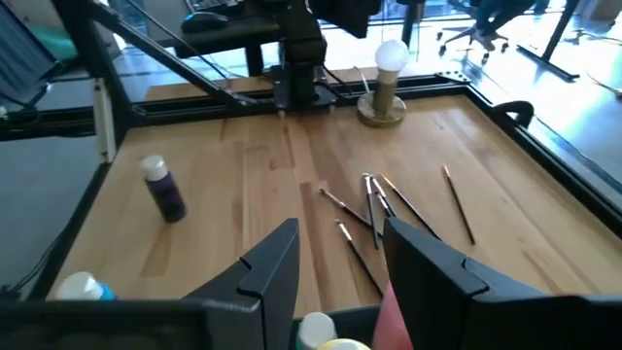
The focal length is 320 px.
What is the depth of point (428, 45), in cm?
312.5
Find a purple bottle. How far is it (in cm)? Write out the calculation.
Pixel: (158, 176)
Opposite edges: (152, 193), (174, 182)
Size in the image = √((174 − 152)² + (193 − 182)²) = 25 px
True size ≈ 3.1 cm
Distance from the camera = focal length × true size ÷ size in the image = 320 × 3.1 ÷ 25 = 39.7 cm
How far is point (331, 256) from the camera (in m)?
0.402
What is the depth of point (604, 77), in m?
2.538
